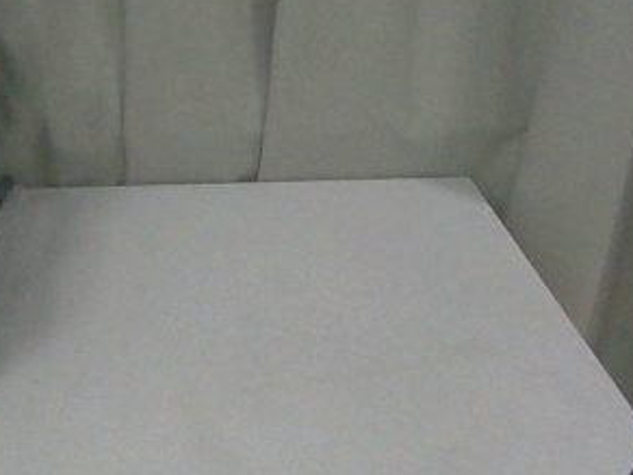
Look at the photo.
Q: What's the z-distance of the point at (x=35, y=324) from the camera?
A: 57.2 cm
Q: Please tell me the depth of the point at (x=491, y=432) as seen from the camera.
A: 51.5 cm
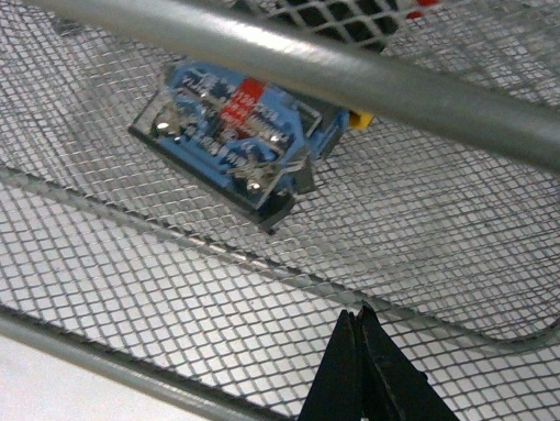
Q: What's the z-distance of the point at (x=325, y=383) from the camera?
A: 7.4 cm
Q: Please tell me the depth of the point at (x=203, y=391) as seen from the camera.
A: 10.2 cm
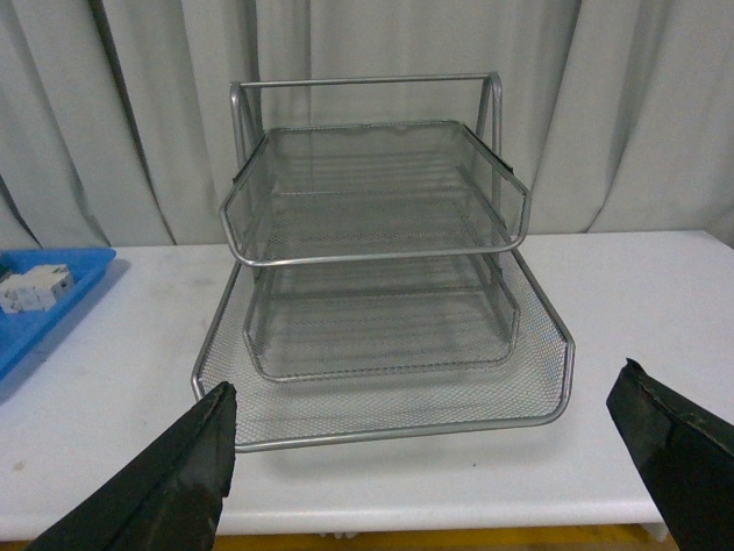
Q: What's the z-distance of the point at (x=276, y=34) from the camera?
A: 58.3 cm
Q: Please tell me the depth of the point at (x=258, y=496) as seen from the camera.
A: 37.4 cm
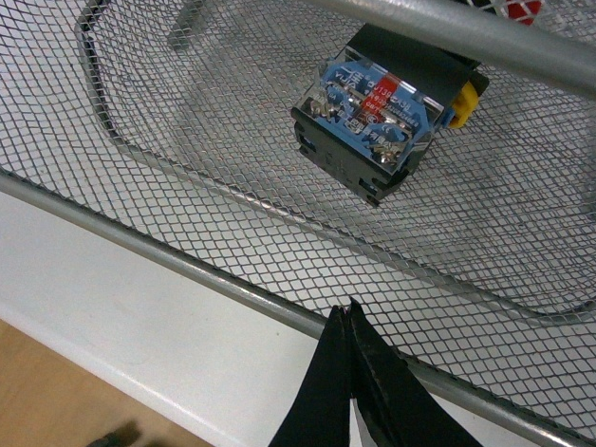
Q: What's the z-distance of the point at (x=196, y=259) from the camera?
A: 11.7 cm
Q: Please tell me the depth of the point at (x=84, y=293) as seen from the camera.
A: 21.7 cm
